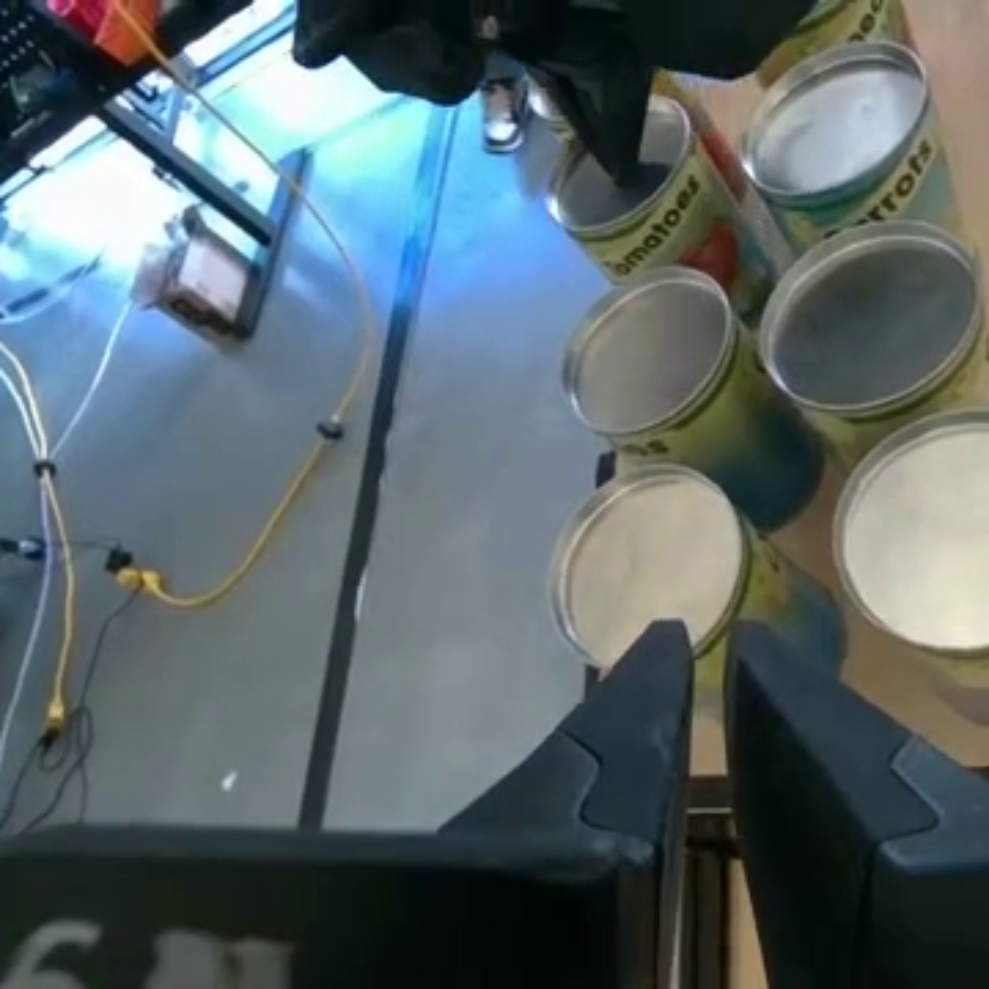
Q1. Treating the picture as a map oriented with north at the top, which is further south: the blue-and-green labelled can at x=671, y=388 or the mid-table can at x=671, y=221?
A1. the blue-and-green labelled can

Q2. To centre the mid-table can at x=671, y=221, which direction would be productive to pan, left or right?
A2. right

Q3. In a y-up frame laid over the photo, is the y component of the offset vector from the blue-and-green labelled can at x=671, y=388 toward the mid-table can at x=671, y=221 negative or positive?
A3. positive

